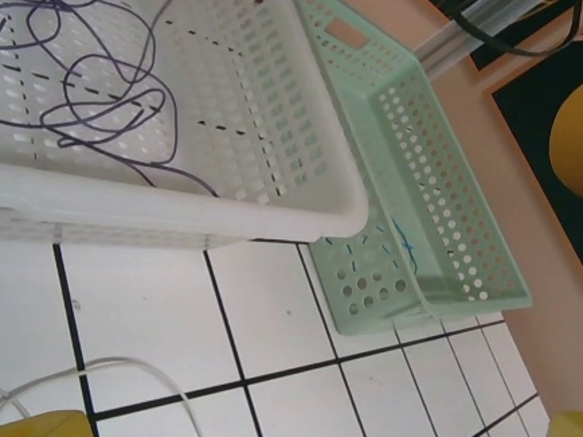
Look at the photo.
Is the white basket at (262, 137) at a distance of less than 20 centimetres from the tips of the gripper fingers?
nope

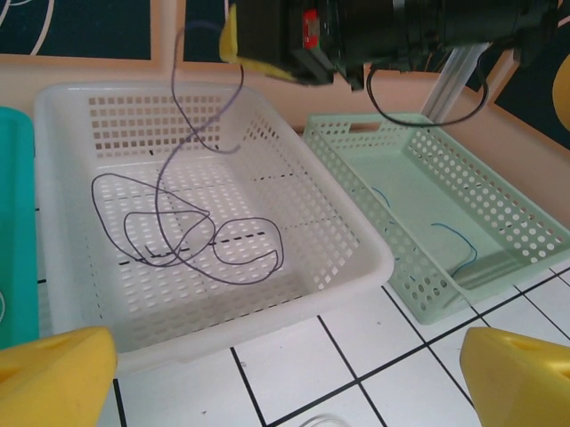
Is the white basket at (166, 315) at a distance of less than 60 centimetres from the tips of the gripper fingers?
yep

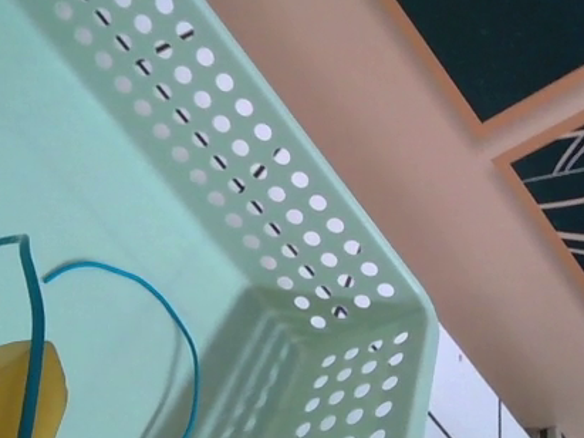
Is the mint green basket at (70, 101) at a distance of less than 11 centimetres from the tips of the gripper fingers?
nope

